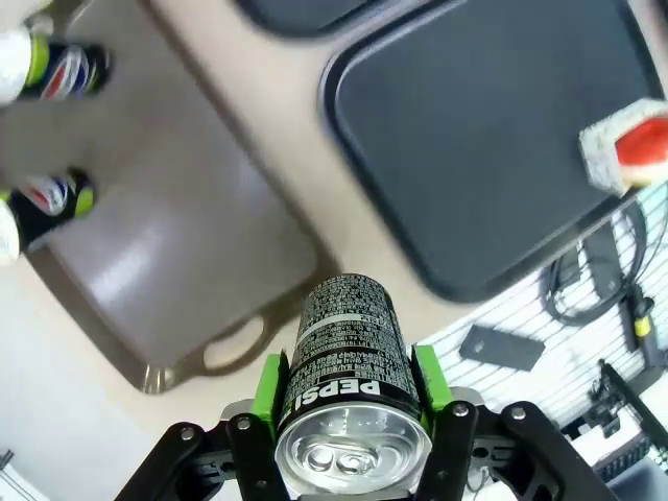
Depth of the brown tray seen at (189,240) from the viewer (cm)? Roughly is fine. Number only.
33
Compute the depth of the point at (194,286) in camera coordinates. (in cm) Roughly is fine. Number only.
35
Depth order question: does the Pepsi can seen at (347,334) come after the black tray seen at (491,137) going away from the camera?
No
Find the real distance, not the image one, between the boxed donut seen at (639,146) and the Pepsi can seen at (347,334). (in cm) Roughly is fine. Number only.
31
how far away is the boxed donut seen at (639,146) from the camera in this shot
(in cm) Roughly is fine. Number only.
24
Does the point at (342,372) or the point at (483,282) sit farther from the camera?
point at (483,282)
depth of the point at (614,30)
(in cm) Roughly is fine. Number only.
25
